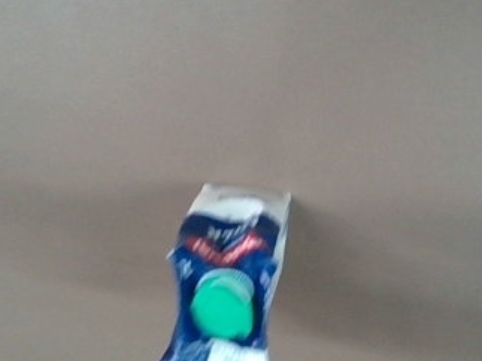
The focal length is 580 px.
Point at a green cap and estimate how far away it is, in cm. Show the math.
Pixel: (221, 308)
Edge pixels: (222, 270), (222, 337)
Size in pixels = 337 - 270 = 67 px
Real size ≈ 3.5 cm
Distance from the camera = focal length · real size / size in pixels = 580 · 3.5 / 67 = 30.3 cm
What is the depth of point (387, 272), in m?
0.49
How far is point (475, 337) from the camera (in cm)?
49.6
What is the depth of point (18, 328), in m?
0.54
